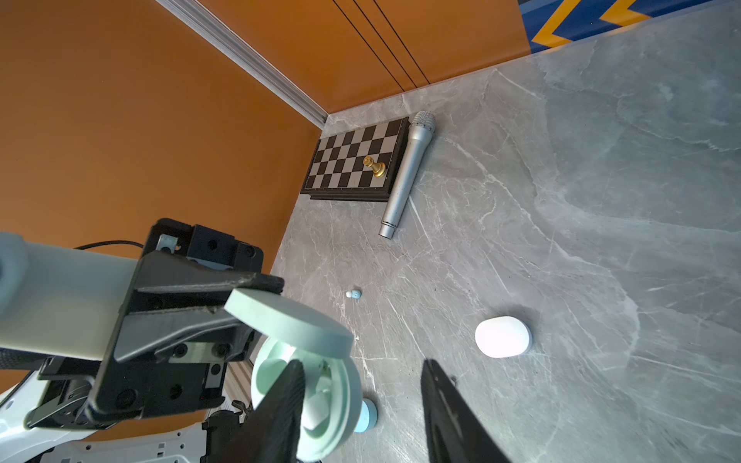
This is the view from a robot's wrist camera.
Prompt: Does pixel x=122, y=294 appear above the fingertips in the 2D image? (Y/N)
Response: Y

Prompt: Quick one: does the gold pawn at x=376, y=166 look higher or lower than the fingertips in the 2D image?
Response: higher

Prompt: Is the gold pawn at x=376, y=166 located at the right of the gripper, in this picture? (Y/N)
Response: Y

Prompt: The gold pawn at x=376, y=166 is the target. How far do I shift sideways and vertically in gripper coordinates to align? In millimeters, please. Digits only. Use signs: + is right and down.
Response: (34, 45)

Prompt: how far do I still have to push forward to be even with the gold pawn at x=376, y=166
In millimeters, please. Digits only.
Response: 430

